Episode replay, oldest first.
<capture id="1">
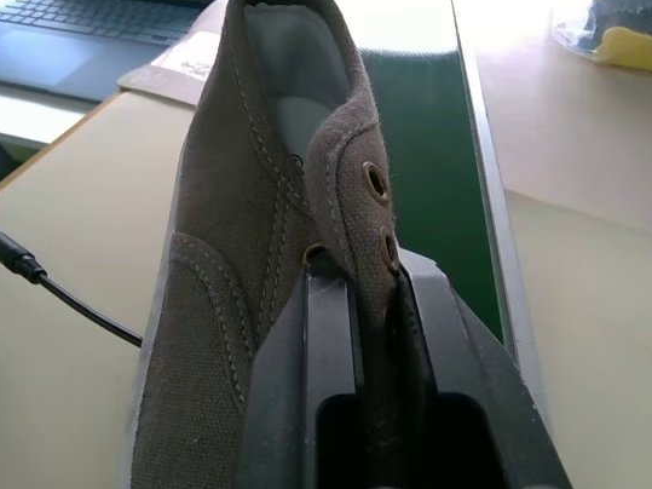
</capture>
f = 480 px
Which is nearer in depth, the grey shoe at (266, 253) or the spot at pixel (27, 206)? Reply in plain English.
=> The grey shoe at (266, 253) is closer.
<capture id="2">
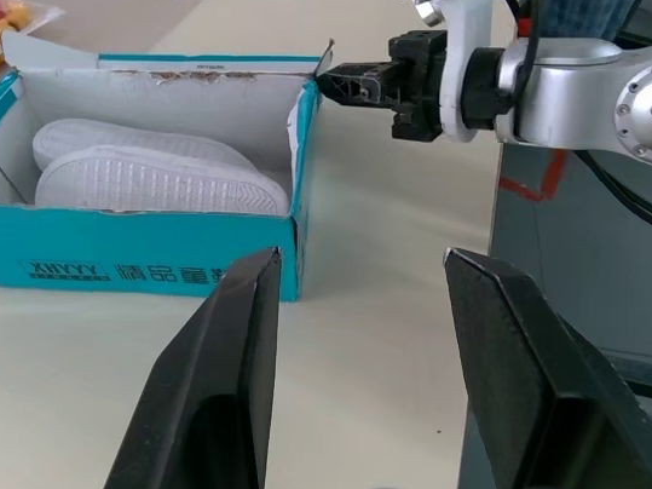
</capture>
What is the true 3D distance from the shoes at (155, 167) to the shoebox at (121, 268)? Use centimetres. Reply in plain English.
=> Looks like 6.4 cm.
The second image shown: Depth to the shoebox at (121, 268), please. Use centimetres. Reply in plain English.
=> Somewhere near 28.6 cm.
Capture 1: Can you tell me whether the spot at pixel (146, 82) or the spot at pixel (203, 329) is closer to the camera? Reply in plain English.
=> The spot at pixel (203, 329) is in front.
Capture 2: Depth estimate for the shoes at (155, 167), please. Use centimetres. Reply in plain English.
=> Maybe 28.9 cm.
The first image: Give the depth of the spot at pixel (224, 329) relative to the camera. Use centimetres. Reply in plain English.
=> Somewhere near 10.5 cm.
